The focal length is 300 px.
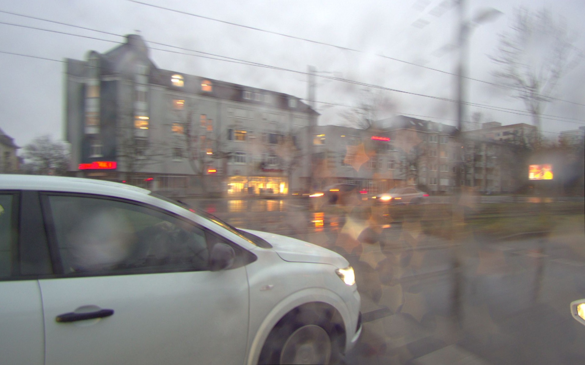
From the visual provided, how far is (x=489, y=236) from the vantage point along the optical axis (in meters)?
8.60

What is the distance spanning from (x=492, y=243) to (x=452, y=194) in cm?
181

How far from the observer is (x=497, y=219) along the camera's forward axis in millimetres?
12316

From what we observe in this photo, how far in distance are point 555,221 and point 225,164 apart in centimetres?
3839

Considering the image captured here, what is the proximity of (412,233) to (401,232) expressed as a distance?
32 cm

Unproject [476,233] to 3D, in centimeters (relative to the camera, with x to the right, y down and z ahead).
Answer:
(525, 134, 866)

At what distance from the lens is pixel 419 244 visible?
25.8 feet

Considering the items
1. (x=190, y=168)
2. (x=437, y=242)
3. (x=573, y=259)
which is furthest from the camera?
(x=190, y=168)

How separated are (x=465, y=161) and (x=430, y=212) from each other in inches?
279

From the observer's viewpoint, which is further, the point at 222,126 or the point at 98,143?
the point at 222,126

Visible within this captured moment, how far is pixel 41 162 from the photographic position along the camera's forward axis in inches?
1767

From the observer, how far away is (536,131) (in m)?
11.7

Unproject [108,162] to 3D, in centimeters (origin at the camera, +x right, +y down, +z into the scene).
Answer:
(-2160, -250, 3471)

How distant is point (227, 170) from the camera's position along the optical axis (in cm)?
4422

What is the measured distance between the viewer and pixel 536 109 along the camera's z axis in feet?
38.3

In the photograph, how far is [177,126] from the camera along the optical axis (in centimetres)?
4068

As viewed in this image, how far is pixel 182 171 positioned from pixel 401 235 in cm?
3747

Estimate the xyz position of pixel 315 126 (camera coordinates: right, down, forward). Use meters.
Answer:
(3.40, -9.13, 48.63)

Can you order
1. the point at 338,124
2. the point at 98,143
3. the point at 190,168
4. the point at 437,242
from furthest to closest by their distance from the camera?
the point at 338,124
the point at 190,168
the point at 98,143
the point at 437,242

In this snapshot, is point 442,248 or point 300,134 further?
point 300,134

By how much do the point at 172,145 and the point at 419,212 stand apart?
3446 cm

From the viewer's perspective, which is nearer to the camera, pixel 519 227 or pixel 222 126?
pixel 519 227

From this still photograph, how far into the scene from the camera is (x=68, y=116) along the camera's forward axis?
1377 inches
